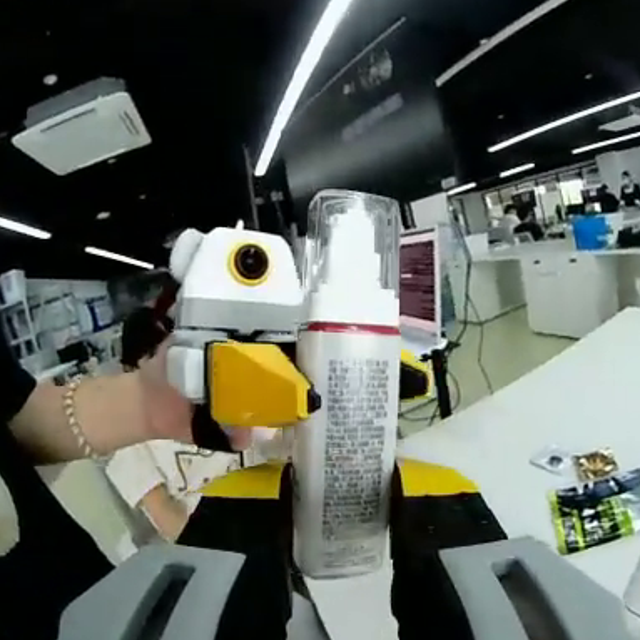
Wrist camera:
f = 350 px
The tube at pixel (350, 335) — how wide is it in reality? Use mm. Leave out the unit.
23
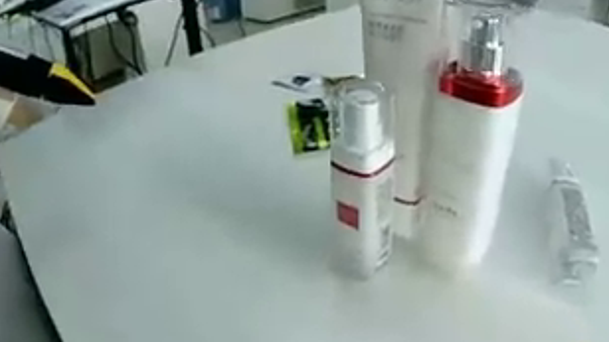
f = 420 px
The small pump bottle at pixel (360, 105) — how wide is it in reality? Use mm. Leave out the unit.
32
